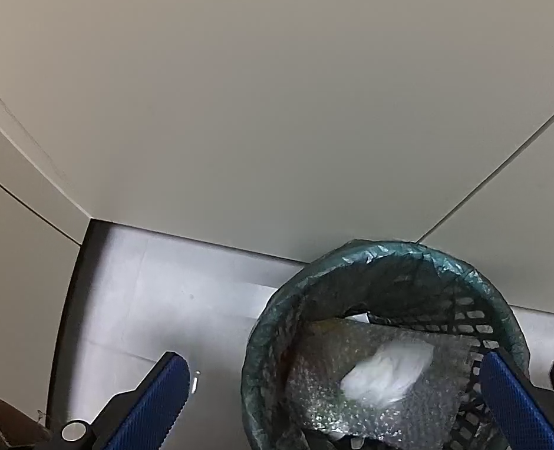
[request] Find the depth of the surface at x=133, y=308.
[A] 0.39 m
[B] 1.17 m
[C] 0.81 m
[D] 0.57 m
[reply] [D]
[request] Find the depth of the surface at x=267, y=307.
[A] 0.54 m
[B] 0.18 m
[C] 0.31 m
[D] 0.94 m
[reply] [C]
[request] Find the depth of the surface at x=213, y=145.
[A] 0.25 m
[B] 1.82 m
[C] 0.49 m
[D] 0.94 m
[reply] [A]
[request] Find the depth of the surface at x=167, y=267.
[A] 0.95 m
[B] 1.53 m
[C] 0.59 m
[D] 2.46 m
[reply] [C]
[request] Find the depth of the surface at x=328, y=138.
[A] 0.22 m
[B] 0.43 m
[reply] [A]
